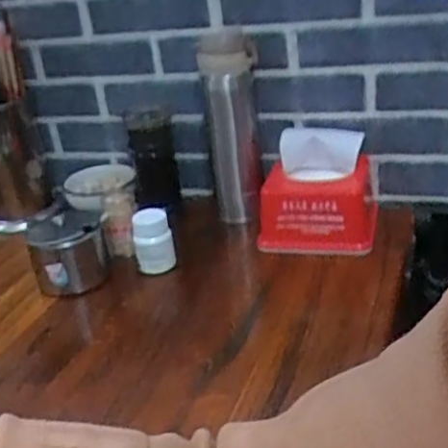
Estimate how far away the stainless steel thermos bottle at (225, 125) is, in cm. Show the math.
Edge pixels: (222, 27), (246, 223)
Real span ≈ 23.9 cm
Apparent span = sqrt((246 - 222)^2 + (223 - 27)^2) = 197 px
Focal length ≈ 660 px
Distance from the camera = focal length * real span / apparent span = 660 * 23.9 / 197 = 80.1 cm
